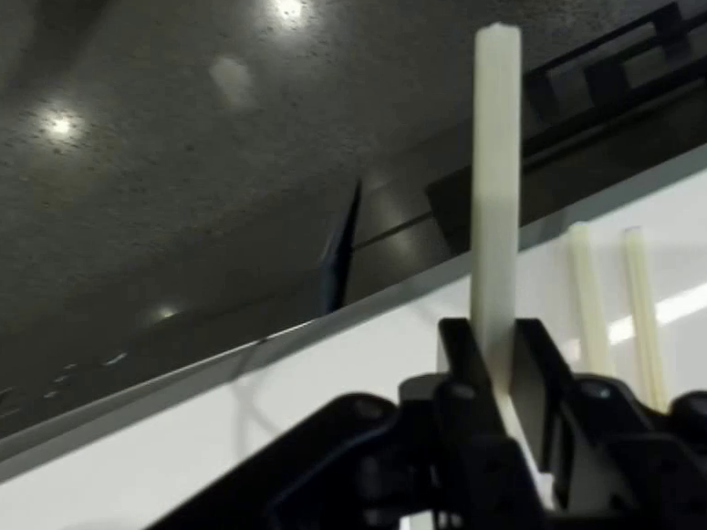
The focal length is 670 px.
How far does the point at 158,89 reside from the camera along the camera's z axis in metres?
1.129

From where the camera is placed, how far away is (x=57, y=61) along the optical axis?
112.5 cm

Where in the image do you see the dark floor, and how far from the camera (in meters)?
(58,240), 1.201 meters

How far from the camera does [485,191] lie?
15.4cm

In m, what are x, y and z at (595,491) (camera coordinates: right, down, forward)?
(0.040, 0.037, 0.108)

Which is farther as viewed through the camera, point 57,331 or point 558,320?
point 57,331

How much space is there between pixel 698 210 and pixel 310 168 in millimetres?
893

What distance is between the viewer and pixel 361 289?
355 millimetres

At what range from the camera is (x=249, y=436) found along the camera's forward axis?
33.9 centimetres

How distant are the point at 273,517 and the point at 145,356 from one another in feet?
1.079

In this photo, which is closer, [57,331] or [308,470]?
[308,470]

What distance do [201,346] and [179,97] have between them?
0.843 m

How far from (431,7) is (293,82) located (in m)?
0.254

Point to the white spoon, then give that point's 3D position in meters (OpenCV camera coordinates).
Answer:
[495, 158], at (0.033, -0.024, 0.153)

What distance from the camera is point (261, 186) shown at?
3.818ft

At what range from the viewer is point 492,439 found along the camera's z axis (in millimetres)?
103

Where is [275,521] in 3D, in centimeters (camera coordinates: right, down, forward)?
(-1.1, 3.6, 9.3)

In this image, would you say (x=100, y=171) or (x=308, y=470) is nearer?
(x=308, y=470)

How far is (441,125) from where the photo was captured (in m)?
1.126
